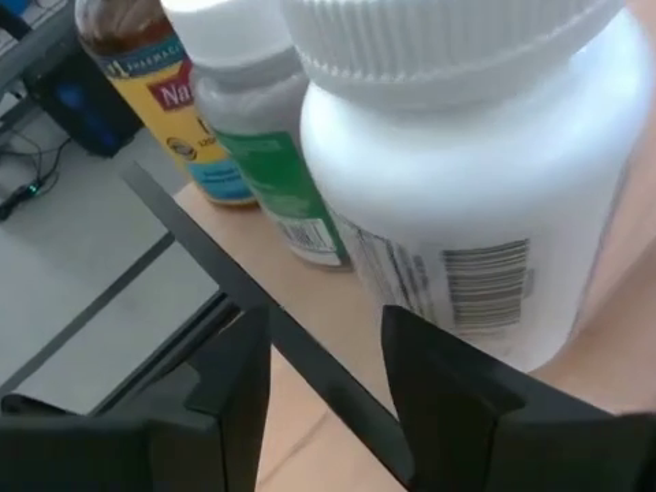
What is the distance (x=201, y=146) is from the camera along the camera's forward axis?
17.7cm

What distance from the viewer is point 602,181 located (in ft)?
0.248

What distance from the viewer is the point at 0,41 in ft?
6.368

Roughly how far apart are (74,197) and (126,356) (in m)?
1.018

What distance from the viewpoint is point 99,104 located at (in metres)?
1.976

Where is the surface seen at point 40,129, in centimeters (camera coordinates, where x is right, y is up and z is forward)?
(-164.2, 66.8, 237.3)

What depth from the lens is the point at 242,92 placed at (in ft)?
0.393

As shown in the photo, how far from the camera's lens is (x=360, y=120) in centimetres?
7.9

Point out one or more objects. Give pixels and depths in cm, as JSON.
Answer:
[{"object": "white bottle", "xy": [476, 178], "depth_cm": 7.3}, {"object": "green-labelled bottle", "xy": [256, 151], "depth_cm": 13.3}]

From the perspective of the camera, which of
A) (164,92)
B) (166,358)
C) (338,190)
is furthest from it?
(166,358)

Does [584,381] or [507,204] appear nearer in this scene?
[507,204]

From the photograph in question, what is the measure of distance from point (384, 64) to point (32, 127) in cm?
294.6

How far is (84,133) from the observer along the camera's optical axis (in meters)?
2.012

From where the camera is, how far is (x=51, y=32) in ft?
5.974

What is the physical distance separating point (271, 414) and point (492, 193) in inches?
10.91

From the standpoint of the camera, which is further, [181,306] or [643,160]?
[181,306]

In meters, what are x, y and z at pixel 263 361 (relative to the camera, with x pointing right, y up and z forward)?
(-0.013, -0.023, 0.089)

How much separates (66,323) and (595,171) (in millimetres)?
1806
